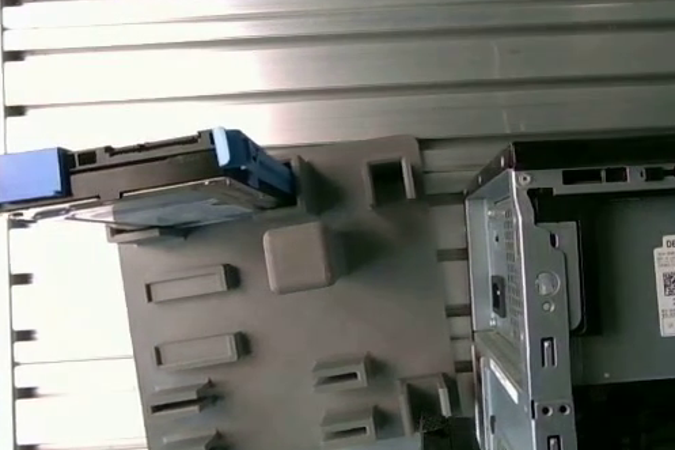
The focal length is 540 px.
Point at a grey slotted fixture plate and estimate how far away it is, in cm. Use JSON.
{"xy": [378, 321], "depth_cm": 37.4}
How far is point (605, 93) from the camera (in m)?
0.388
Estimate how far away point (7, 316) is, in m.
0.374
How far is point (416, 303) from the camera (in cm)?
37.6
